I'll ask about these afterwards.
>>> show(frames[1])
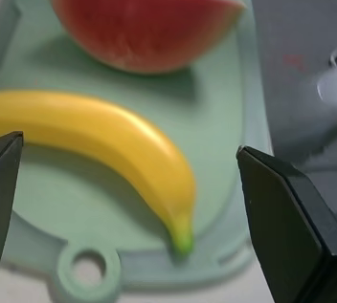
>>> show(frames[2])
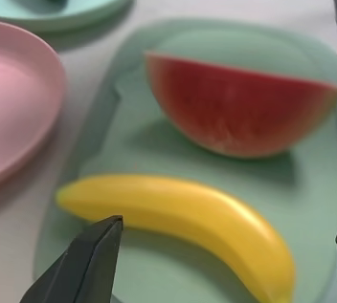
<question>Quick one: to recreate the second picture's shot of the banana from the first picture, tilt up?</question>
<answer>yes</answer>
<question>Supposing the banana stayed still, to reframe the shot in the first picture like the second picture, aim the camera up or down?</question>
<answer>up</answer>
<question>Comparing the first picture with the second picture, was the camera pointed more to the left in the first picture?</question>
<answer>no</answer>
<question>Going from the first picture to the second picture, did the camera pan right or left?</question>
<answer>left</answer>
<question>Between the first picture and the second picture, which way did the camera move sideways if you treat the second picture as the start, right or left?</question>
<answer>right</answer>
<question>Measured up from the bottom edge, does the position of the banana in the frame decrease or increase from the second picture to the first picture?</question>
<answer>increase</answer>
